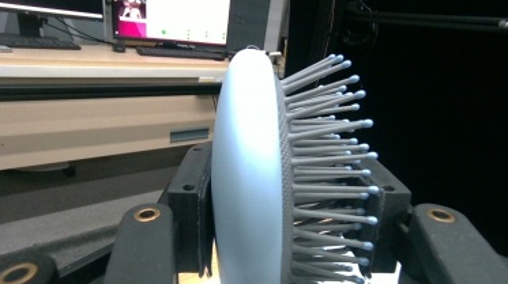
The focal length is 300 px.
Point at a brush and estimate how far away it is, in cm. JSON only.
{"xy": [289, 193], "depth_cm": 7.7}
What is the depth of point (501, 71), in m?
0.90
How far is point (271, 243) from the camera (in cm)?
7.2
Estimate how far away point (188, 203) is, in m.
0.08
